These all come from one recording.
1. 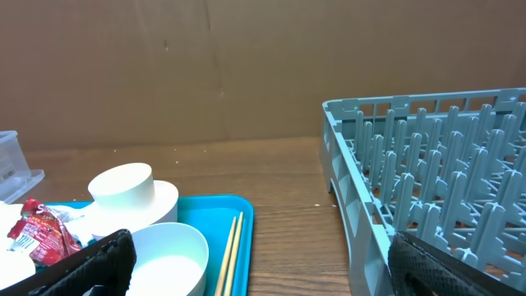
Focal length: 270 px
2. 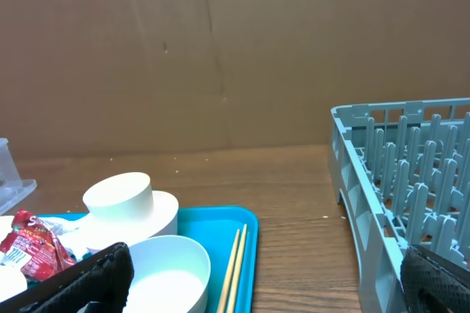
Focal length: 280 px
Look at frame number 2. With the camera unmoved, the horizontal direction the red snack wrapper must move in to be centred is right.
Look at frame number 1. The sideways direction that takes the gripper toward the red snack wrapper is left.
